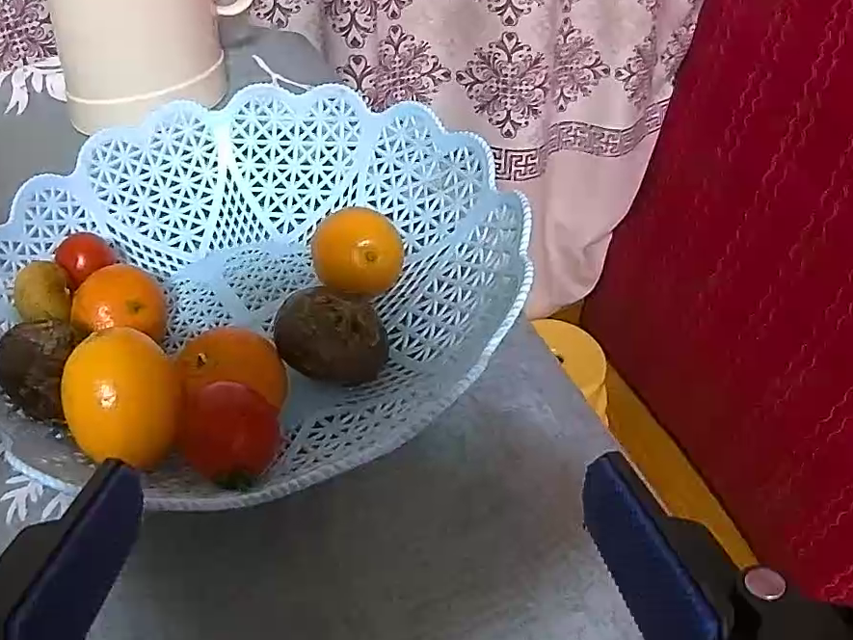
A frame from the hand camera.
Which way, up or down in the image, would the red tomato at x=231, y=433 have to slide to end up at the dark brown fruit at x=328, y=333? up
Is the dark brown fruit at x=328, y=333 narrow enough to fit between fingers with a 100 millimeters opening? Yes or no? yes
Imagine the robot picked up the light blue lattice basket at x=215, y=201 and placed it at the red tomato at x=231, y=433. Would it have moved the object closer to the camera or farther from the camera? closer
with the light blue lattice basket at x=215, y=201 as reference, is the dark brown fruit at x=328, y=333 up or down in the image down
